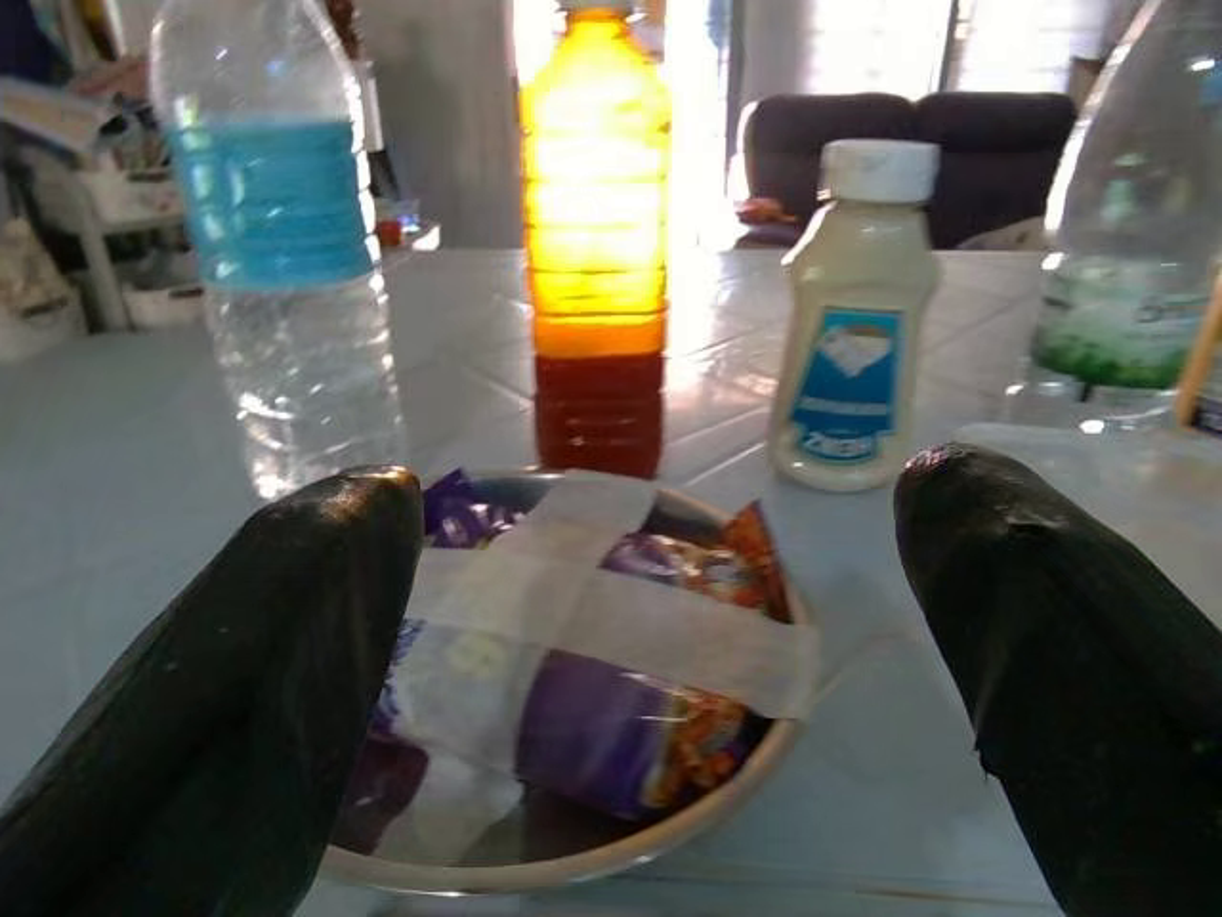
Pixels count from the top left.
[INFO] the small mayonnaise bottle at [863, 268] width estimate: 5 centimetres
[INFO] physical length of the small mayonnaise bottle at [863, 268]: 14 centimetres
